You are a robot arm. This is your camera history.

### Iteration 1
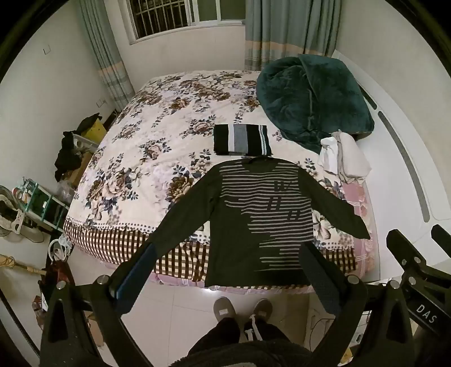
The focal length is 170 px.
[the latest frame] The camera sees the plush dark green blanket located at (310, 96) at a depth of 38in.
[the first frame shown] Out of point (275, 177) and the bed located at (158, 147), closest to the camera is point (275, 177).

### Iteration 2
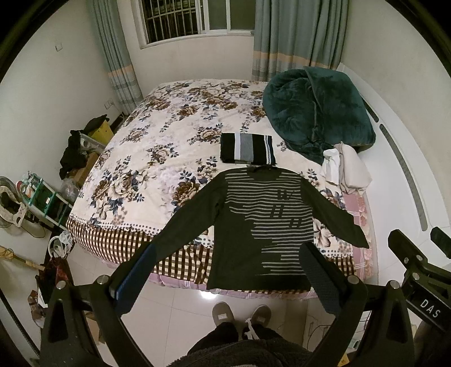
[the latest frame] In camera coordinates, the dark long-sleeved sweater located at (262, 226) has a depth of 32in.

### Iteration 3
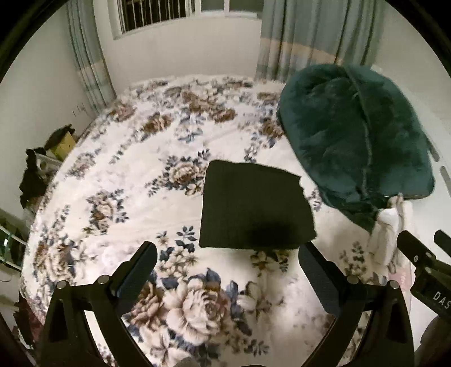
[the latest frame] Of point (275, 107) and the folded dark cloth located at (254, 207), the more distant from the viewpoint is point (275, 107).
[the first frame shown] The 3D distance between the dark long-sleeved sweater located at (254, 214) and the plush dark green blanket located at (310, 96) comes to 36in.
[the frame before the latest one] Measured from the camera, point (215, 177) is 39in away.
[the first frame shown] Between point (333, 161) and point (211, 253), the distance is 34in.
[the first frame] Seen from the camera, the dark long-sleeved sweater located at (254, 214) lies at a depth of 32in.
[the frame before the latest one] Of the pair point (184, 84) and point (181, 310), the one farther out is point (184, 84).
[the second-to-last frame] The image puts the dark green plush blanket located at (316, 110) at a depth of 41in.
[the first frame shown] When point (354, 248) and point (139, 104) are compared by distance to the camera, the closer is point (354, 248).
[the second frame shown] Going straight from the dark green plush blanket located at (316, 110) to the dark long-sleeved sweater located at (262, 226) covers 36in.
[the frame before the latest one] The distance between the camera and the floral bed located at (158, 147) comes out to 45in.
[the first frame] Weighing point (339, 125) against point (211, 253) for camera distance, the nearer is point (211, 253).
